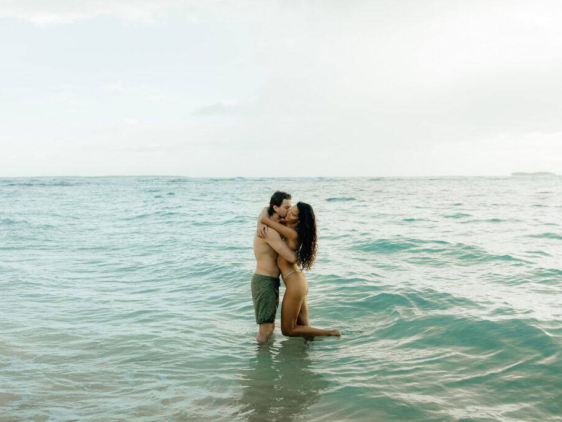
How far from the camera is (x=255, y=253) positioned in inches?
237

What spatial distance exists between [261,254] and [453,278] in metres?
5.22

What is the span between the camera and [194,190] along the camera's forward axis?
6184cm

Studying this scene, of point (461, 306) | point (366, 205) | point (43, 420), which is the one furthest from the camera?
point (366, 205)

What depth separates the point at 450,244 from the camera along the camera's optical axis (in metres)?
12.9

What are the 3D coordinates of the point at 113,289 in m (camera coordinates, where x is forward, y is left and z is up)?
(8.88, 3.54, -1.66)

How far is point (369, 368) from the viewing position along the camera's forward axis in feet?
16.6

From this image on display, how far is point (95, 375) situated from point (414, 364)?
380cm

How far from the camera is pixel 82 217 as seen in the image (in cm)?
2348

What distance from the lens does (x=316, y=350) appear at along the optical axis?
5.66 m

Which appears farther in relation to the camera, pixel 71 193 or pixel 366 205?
pixel 71 193

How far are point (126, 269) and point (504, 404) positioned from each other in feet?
30.4

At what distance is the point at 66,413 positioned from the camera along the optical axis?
4.03 m

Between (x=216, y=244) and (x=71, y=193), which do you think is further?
(x=71, y=193)

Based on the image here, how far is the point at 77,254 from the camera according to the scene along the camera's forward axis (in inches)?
509

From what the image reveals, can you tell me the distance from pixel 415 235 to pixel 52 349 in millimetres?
12468

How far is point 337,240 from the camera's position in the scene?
15049 mm

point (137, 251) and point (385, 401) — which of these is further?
point (137, 251)

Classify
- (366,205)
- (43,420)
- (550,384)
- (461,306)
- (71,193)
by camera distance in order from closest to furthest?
(43,420) → (550,384) → (461,306) → (366,205) → (71,193)

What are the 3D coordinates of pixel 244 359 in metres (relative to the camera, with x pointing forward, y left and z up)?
(5.37, 0.47, -1.90)

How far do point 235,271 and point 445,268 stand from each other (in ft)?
16.9

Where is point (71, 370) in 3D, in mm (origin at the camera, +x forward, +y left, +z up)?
(4985, 2490, -1891)

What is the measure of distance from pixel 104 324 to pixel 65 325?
0.57 m
